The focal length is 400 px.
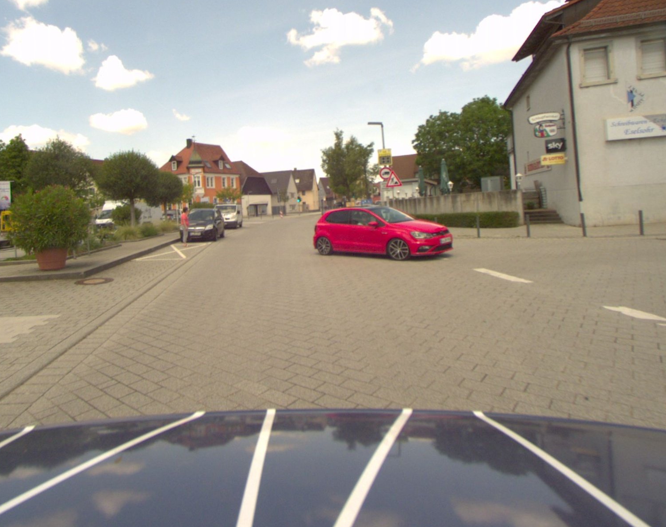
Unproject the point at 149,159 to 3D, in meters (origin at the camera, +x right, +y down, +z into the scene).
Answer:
(-9.97, -5.53, 19.81)

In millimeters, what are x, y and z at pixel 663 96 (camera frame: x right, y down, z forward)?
(11964, -6300, 16290)

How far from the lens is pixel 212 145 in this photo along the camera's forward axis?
66.3 meters

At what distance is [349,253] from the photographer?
11.2 m

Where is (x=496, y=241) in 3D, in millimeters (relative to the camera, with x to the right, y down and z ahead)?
(5277, -826, 14519)

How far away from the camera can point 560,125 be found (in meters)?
18.0

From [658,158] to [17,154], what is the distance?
58.8 metres

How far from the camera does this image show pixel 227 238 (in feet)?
69.7

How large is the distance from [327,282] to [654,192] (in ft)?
48.6

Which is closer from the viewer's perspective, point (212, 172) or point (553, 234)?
point (553, 234)

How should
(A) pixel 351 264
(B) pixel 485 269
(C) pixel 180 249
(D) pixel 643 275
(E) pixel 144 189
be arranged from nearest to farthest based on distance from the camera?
1. (D) pixel 643 275
2. (B) pixel 485 269
3. (A) pixel 351 264
4. (C) pixel 180 249
5. (E) pixel 144 189

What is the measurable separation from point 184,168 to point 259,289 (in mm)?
58239

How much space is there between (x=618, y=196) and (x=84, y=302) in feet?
60.5

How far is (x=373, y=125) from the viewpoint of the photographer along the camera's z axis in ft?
59.7

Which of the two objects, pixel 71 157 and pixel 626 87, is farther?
pixel 626 87

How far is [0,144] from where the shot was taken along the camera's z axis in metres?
49.0

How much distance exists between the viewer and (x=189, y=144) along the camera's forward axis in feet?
203

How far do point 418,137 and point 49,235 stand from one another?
5901 centimetres

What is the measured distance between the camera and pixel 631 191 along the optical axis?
1685 centimetres

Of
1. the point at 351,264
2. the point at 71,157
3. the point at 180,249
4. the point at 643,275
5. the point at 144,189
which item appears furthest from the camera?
the point at 144,189

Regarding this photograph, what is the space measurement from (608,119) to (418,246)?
11.3 metres

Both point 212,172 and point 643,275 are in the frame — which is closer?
point 643,275

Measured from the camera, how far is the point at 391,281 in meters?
8.43
